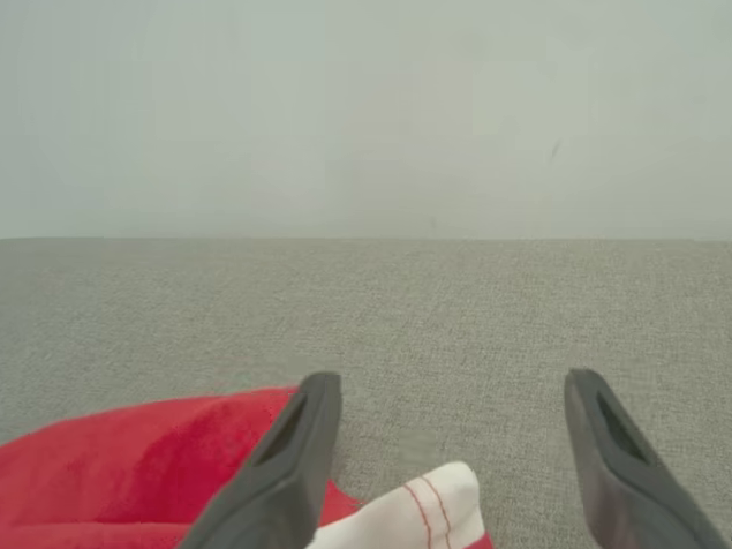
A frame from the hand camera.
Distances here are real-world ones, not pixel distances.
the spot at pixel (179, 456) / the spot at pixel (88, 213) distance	58 cm
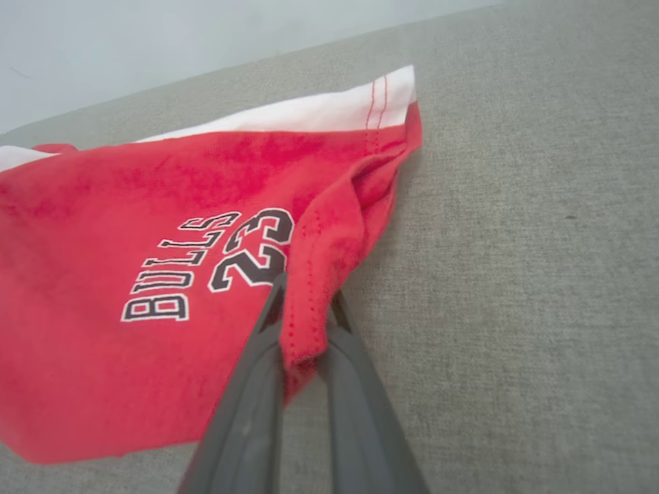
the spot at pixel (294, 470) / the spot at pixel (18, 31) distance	67 cm
